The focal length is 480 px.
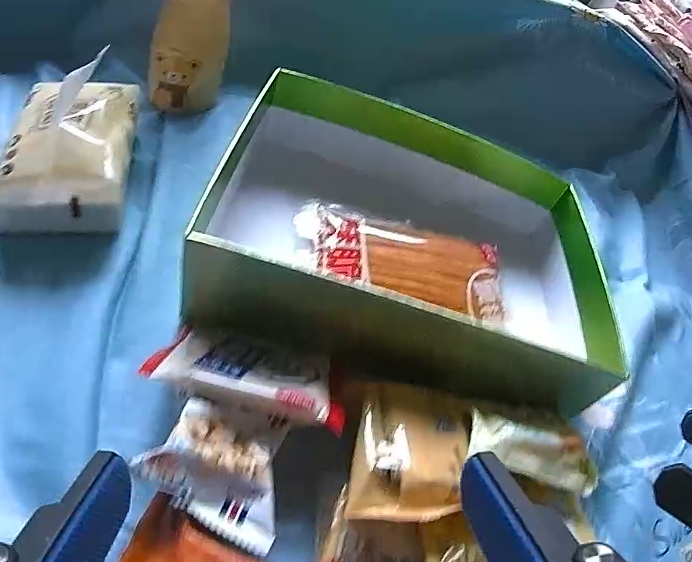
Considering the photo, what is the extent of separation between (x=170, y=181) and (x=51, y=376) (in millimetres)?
168

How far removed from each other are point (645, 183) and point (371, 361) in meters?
0.597

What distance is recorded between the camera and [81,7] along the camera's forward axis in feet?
1.240

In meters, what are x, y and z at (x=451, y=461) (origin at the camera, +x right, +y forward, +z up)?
(0.053, 0.215, -0.086)

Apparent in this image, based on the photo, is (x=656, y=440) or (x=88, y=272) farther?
(x=656, y=440)

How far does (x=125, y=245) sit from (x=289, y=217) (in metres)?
0.119

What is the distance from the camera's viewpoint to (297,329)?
0.834ft

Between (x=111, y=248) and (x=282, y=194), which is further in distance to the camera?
(x=282, y=194)

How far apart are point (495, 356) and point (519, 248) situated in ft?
0.625

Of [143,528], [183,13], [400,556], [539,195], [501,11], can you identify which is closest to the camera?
[143,528]

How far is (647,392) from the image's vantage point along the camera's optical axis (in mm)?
360

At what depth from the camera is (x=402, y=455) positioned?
21.0 cm

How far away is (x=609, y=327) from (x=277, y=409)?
226mm

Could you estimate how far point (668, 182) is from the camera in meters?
0.625

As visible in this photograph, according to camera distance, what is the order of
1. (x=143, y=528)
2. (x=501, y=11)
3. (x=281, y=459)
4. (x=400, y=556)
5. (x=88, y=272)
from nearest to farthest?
(x=143, y=528)
(x=400, y=556)
(x=281, y=459)
(x=88, y=272)
(x=501, y=11)

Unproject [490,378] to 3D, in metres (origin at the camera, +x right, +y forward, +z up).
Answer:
(0.086, 0.268, -0.056)

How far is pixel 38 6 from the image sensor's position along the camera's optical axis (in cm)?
36.3

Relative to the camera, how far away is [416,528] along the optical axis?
210 mm

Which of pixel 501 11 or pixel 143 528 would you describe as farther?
pixel 501 11

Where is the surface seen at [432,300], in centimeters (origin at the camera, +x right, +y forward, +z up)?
(5.8, 31.7, -1.3)

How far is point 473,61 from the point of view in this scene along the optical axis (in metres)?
0.519

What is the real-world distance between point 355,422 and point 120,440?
127 millimetres

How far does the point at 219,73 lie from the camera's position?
387mm
